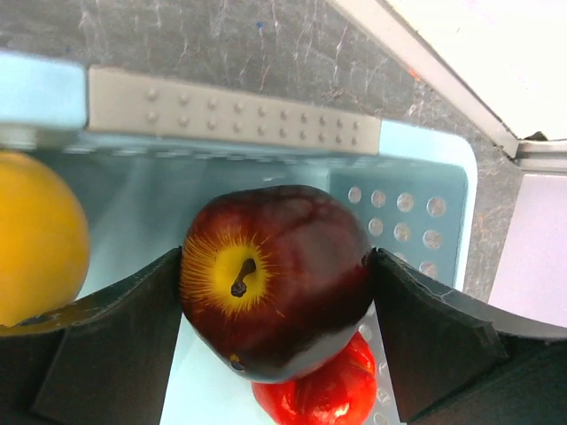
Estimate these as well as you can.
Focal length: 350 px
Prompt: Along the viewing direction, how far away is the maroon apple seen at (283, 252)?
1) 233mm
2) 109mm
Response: 2) 109mm

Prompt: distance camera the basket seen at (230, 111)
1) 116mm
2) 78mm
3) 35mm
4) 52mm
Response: 2) 78mm

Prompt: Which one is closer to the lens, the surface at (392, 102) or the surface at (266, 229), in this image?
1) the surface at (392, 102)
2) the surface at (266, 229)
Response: 2) the surface at (266, 229)

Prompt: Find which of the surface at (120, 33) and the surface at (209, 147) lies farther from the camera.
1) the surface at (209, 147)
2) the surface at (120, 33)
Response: 2) the surface at (120, 33)

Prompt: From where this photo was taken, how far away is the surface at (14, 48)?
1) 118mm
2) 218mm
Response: 1) 118mm

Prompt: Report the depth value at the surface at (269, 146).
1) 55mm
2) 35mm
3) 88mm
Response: 3) 88mm

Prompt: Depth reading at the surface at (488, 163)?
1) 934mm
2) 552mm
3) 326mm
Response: 3) 326mm

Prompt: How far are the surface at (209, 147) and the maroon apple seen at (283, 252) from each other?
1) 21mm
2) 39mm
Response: 2) 39mm

